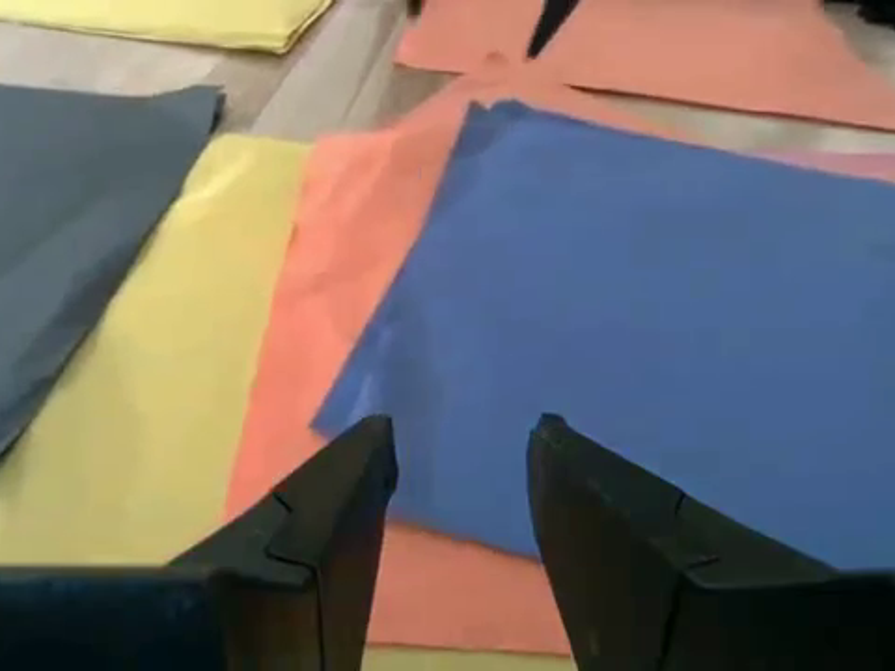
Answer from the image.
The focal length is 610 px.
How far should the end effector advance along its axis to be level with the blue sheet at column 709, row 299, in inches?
around 4.9 in
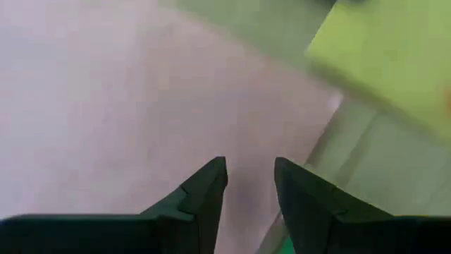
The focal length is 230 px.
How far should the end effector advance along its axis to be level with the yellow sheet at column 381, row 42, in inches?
around 1.4 in
